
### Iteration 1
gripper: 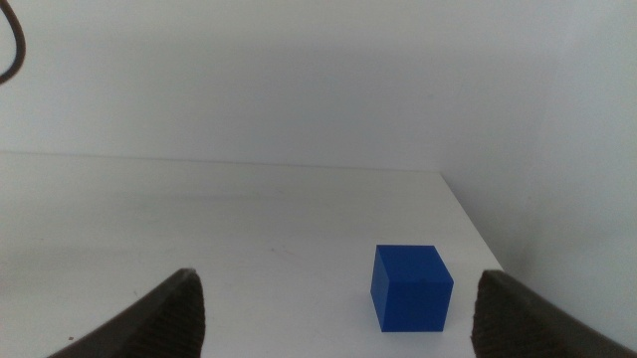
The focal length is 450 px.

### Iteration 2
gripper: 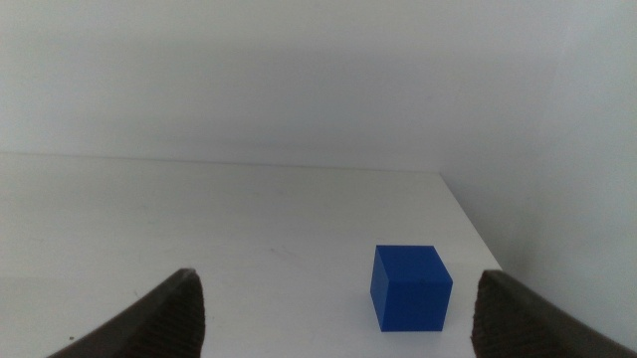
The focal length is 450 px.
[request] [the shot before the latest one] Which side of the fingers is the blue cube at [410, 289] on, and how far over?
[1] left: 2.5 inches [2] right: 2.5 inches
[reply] 2
